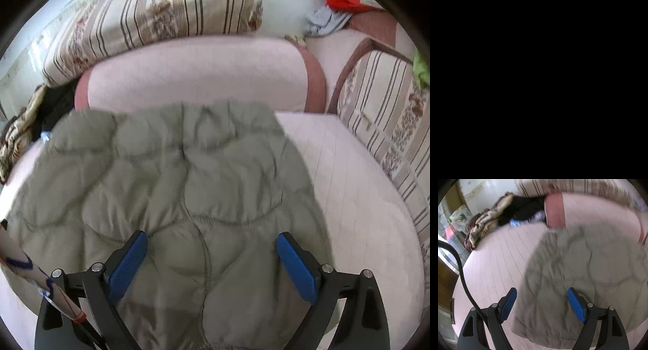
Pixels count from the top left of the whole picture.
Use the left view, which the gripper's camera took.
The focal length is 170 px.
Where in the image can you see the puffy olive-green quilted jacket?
(172, 188)

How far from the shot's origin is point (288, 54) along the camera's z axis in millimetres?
322

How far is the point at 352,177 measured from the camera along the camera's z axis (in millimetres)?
246

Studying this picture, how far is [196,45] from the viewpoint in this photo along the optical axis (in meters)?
0.312

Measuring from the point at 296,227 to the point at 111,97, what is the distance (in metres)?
0.491

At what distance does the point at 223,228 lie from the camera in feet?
0.414

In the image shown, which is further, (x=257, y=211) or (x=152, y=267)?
(x=257, y=211)

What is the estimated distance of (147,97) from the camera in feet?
1.177

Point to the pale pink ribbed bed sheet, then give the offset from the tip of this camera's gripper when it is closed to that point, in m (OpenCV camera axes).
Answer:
[349, 204], offset (0.236, -0.004, 0.081)

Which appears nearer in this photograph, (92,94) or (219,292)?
(219,292)

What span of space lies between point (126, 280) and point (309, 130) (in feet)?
1.446

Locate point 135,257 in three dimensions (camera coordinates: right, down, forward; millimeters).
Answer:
(-47, 43, 85)

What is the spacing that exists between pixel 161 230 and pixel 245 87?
0.395 meters

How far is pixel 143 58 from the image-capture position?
12.21 inches

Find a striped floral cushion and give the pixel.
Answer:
(140,29)

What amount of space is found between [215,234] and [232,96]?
374 mm

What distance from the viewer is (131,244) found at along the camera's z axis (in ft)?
0.291

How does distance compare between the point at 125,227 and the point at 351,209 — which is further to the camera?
the point at 351,209

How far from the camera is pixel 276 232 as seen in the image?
12.0 cm

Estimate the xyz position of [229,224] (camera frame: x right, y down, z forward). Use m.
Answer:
(0.014, 0.031, 0.128)
